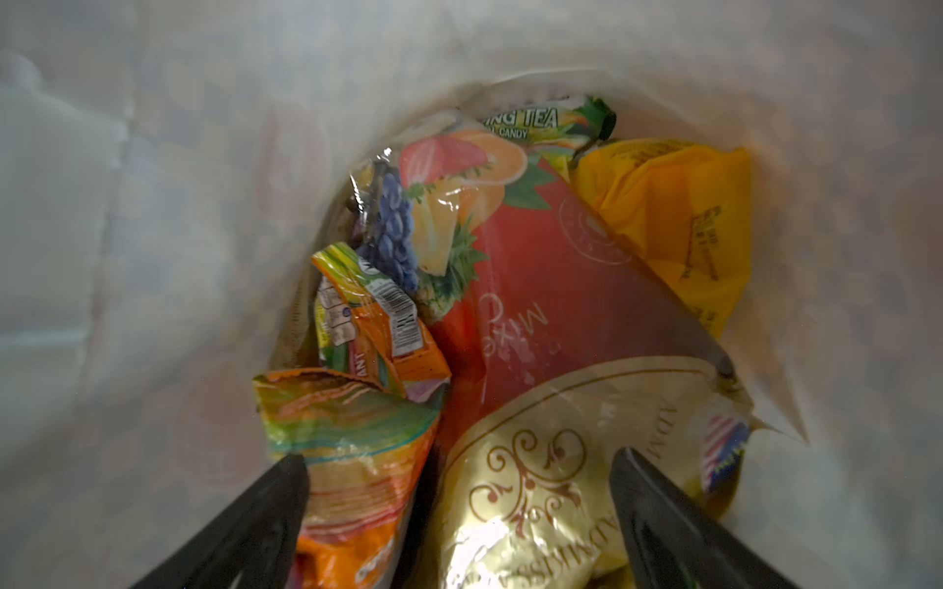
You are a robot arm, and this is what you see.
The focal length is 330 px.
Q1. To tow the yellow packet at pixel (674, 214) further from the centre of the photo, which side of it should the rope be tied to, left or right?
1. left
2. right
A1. 2

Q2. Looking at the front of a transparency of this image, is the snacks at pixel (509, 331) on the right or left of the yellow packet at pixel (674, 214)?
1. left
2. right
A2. 1

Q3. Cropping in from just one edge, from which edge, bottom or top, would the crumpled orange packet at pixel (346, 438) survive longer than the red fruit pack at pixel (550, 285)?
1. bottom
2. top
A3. 2

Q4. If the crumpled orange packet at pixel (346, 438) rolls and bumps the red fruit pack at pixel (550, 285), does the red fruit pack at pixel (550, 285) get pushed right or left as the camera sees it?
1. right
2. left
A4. 1

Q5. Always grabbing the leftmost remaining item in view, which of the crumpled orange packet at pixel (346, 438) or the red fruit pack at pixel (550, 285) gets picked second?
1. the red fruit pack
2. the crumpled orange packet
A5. 1

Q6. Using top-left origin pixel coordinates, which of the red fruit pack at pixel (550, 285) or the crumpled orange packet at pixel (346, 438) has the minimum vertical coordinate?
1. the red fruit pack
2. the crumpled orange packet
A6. 1

